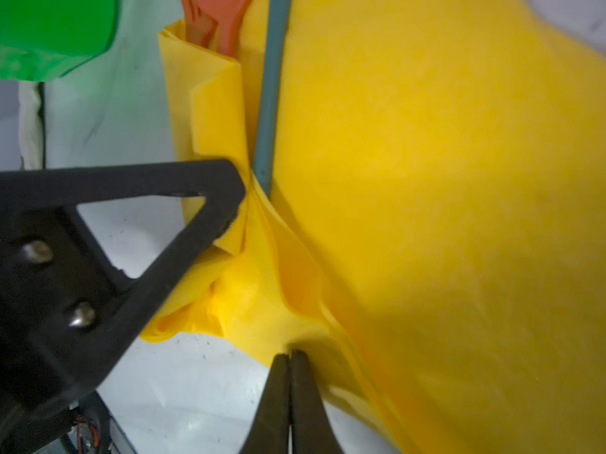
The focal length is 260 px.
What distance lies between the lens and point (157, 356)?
0.181m

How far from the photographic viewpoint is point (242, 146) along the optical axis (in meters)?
0.097

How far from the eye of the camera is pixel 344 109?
0.265 ft

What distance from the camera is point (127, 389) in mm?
224

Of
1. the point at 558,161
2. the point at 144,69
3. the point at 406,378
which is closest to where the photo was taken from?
the point at 558,161

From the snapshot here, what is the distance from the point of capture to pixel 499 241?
6.4cm

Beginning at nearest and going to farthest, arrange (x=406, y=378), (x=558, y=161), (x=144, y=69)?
(x=558, y=161), (x=406, y=378), (x=144, y=69)

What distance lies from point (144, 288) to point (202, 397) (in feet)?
0.339

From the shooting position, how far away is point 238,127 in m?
0.094

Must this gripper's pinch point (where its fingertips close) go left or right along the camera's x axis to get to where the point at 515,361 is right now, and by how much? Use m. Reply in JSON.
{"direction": "right", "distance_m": 0.058}

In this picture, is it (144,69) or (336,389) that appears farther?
(144,69)

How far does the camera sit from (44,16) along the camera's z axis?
0.140 m

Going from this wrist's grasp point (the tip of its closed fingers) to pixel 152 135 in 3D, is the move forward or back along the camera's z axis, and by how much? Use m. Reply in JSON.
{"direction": "forward", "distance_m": 0.060}

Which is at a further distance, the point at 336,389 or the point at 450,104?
the point at 336,389

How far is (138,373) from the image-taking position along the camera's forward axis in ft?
0.674

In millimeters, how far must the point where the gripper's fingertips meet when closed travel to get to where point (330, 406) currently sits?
21

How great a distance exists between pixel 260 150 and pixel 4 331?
8.9cm

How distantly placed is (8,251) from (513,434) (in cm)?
13.6

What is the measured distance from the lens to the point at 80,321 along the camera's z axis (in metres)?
0.073

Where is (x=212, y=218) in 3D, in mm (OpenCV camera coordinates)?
(-33, -3, 91)

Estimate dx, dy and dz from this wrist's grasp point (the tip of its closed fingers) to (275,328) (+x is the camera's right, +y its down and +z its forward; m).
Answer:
(-0.005, -0.010, 0.009)

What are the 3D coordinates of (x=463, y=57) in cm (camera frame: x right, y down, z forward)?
(3.8, -3.9, 6.3)

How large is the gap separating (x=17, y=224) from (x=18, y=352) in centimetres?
3.2

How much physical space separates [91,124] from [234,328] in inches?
8.88

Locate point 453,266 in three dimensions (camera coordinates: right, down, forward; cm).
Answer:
(3.9, 1.0, 7.0)

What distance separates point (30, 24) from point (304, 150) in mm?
190

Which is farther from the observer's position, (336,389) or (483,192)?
(336,389)
